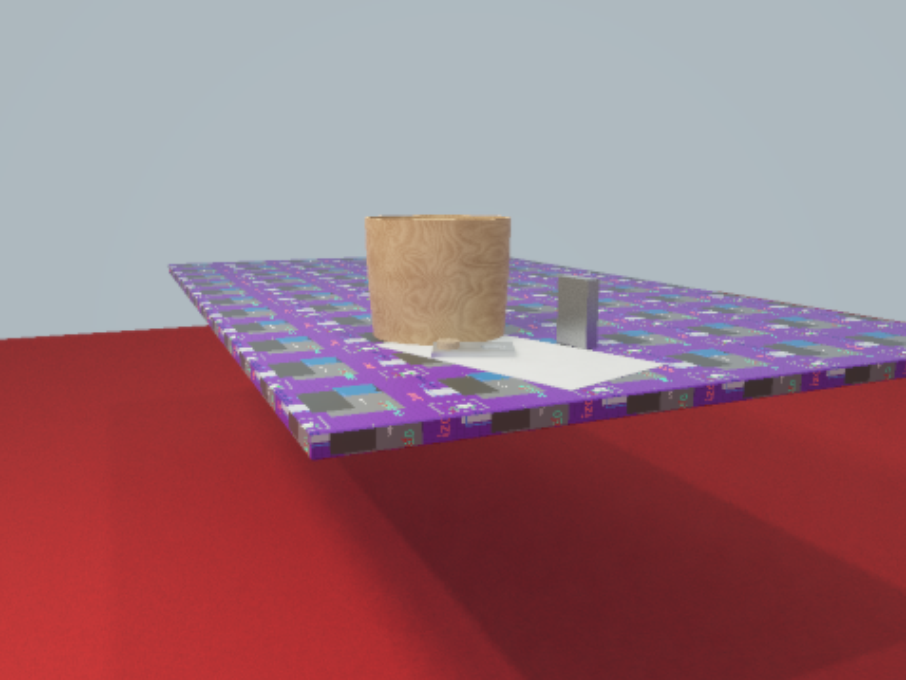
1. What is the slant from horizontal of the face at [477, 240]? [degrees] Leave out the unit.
89
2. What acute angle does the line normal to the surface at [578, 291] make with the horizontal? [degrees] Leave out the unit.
0
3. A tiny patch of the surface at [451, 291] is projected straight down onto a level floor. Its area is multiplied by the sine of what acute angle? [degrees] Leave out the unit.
3
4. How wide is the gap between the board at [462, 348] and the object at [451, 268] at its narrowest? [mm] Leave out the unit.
13
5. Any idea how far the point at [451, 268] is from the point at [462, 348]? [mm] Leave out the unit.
126
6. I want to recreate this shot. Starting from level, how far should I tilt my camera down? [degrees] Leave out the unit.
11
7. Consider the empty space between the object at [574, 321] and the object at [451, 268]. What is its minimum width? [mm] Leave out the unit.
88
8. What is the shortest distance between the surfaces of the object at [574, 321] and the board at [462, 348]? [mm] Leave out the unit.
82
